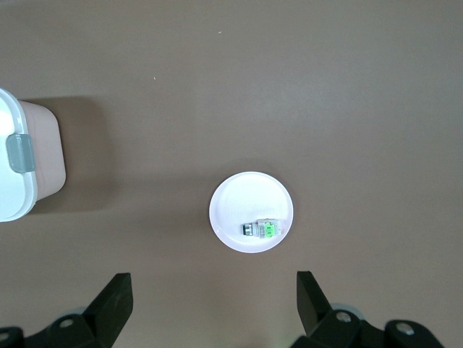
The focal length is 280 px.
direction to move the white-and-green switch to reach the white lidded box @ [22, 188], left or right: left
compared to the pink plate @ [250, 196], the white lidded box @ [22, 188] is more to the left in this shot.
